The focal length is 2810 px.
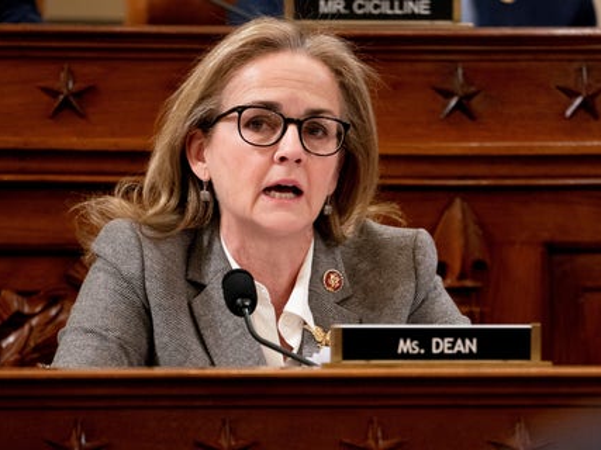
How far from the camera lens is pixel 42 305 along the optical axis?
17.1 feet

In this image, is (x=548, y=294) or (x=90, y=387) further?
(x=548, y=294)

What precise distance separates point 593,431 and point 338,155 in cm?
362

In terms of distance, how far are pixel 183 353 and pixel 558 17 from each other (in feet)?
8.32

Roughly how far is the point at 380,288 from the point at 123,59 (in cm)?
89

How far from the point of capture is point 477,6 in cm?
650

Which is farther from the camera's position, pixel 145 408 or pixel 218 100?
pixel 218 100

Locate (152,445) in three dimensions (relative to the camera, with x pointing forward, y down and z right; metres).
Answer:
(2.98, 0.23, -0.16)

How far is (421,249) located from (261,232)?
1.07ft

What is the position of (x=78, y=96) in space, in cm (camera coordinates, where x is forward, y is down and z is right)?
(527, -24, -42)

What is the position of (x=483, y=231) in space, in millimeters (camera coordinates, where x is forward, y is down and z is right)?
(5311, 12, 346)

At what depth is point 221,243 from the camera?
4.62m

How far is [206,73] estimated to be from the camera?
463 cm

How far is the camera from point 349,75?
4765mm

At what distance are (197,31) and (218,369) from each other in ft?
7.60

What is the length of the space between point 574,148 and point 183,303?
3.76 ft

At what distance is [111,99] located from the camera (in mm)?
5285

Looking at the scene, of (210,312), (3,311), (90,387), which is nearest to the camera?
(90,387)

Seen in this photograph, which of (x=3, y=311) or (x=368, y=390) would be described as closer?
(x=368, y=390)

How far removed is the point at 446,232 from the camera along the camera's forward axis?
17.4 ft

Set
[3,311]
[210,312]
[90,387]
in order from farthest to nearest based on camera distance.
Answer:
1. [3,311]
2. [210,312]
3. [90,387]

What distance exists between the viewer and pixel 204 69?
15.2 feet

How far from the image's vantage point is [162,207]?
467cm
